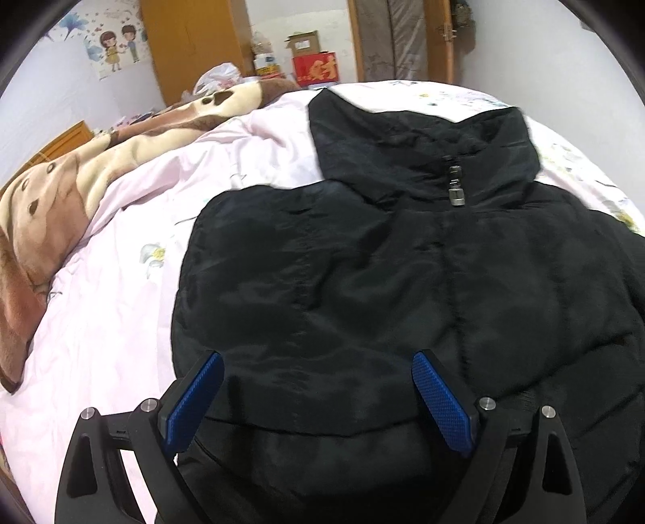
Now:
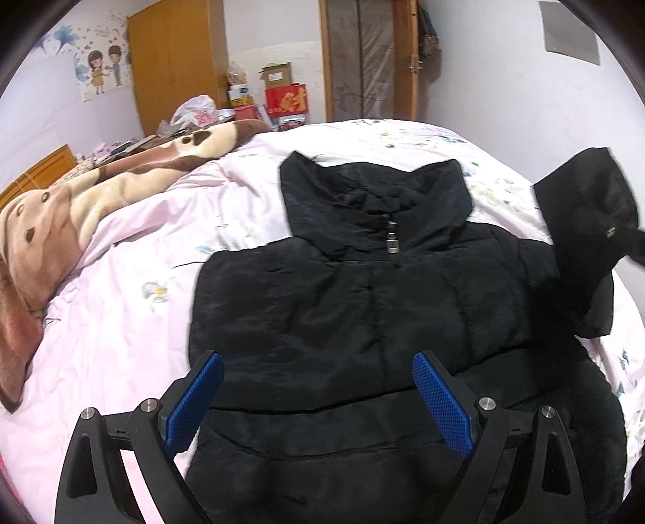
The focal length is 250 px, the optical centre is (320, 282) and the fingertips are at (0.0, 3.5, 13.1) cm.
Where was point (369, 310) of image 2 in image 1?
[441, 278]
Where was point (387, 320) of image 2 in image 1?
[468, 294]
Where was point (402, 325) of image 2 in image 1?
[487, 303]
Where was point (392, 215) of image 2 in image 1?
[455, 158]
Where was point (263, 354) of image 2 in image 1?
[280, 342]
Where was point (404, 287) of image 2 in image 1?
[486, 247]
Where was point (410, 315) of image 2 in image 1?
[497, 288]
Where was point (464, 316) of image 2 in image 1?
[560, 295]
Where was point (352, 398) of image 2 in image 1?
[411, 417]
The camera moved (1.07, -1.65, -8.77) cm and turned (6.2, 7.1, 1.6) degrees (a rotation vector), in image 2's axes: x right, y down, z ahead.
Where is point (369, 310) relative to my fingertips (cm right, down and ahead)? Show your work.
Match in image 1: (441, 278)
Lens distortion: too large to triangulate
Estimated depth ≈ 24.0 cm
Right of the camera = (x - centre x) · depth / focal length = (369 - 320) · 24.0 / 250 = 4.7 cm
Down from the camera = (y - centre y) · depth / focal length = (310 - 282) · 24.0 / 250 = 2.7 cm
Offset = (right, down, depth) - fingertips = (4.7, 2.7, 24.0) - (0.0, 3.5, 13.1) = (4.7, -0.8, 10.9) cm
If I closed now, would that point be between the fingertips? no
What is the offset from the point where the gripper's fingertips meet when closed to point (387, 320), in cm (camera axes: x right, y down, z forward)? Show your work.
Match in image 1: (468, 294)
Lens distortion: too large to triangulate
Estimated depth ≈ 23.4 cm
Right of the camera ≈ 6.5 cm
Down from the camera ≈ 3.7 cm
Offset = (right, down, depth) - fingertips = (6.5, 3.7, 23.4) - (0.0, 3.5, 13.1) = (6.5, 0.2, 10.3) cm
If I closed now, would that point be between the fingertips? no
